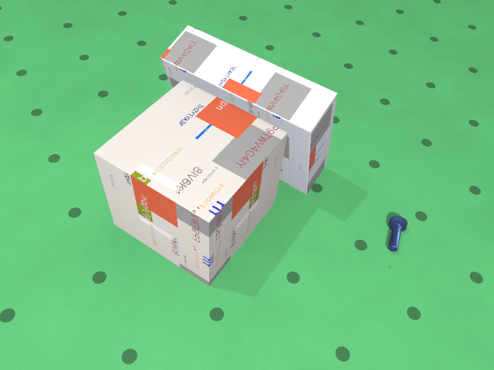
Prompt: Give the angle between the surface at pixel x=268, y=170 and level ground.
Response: 90°

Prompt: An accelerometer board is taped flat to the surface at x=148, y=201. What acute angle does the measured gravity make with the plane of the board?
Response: 0°

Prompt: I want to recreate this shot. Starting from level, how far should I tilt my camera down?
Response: 52°

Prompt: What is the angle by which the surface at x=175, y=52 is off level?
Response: 16°

